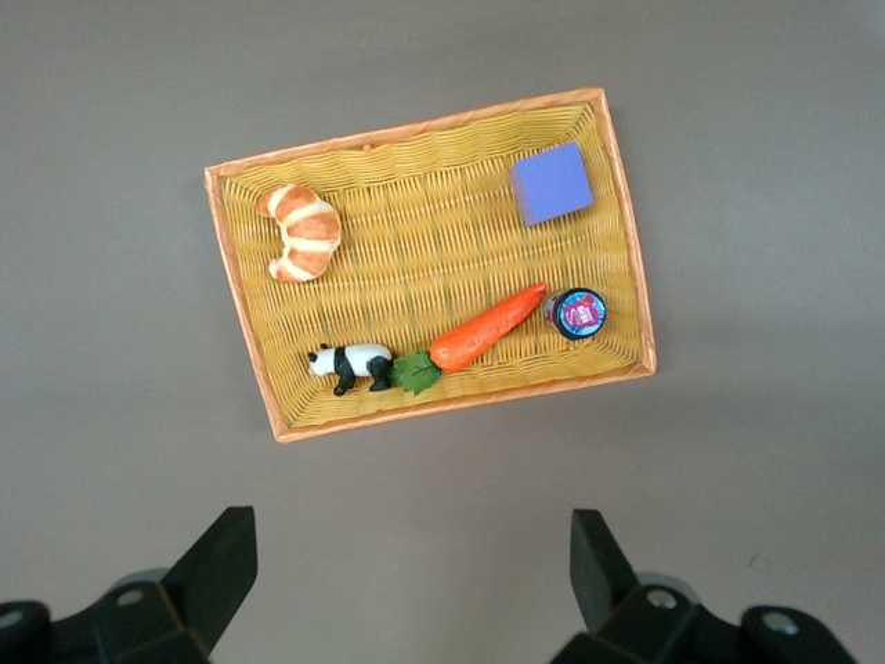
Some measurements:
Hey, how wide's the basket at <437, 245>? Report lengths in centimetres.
28.1 cm
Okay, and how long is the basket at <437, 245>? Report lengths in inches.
15.8 in
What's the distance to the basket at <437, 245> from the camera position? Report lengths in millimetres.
583 mm
